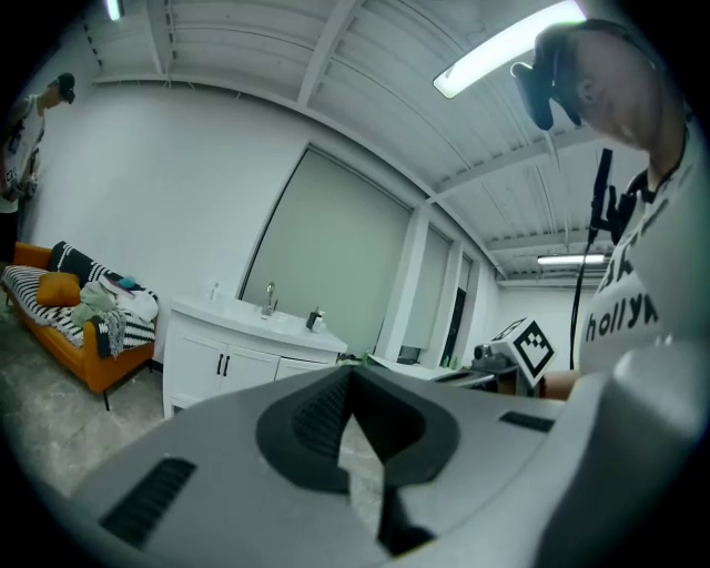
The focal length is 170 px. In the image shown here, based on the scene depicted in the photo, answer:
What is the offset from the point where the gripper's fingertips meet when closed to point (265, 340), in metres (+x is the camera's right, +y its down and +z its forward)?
(-0.482, 0.244, 0.710)

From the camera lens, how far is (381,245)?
1997mm

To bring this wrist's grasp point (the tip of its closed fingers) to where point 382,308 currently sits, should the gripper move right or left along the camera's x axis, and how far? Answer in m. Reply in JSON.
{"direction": "right", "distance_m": 0.342}

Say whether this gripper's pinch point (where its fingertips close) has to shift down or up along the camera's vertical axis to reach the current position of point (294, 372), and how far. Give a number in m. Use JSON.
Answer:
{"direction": "down", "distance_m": 0.458}

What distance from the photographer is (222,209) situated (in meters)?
1.063

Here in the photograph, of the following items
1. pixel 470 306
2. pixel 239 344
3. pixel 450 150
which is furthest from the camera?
pixel 470 306

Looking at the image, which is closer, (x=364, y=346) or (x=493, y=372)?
(x=493, y=372)

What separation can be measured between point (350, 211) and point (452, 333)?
9.207 ft

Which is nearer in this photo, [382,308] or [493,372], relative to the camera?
[493,372]

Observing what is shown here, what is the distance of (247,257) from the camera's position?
3.882ft

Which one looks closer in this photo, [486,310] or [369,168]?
[369,168]

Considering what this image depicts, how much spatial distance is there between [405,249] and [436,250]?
2.557ft

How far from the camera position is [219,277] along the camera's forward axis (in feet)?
3.530

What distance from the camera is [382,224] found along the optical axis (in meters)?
2.001

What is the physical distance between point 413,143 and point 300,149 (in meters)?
1.255

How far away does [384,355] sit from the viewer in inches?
72.87

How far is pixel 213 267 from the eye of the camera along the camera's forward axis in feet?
3.457

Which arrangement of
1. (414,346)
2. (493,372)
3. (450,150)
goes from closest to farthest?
(493,372) < (450,150) < (414,346)

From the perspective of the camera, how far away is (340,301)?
175.7 centimetres

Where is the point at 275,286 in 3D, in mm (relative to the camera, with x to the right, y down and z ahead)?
(-714, 16, 1453)

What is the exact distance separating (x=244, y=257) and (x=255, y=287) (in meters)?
0.314

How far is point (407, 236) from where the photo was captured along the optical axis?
7.111 feet

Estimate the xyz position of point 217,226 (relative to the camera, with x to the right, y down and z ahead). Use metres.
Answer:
(-1.056, -0.455, 1.057)

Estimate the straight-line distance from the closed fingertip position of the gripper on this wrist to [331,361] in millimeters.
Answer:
982

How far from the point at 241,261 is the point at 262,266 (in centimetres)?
24.6

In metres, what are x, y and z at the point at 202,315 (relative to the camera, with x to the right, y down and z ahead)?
(-0.738, 0.150, 0.648)

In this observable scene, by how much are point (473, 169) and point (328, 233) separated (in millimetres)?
1884
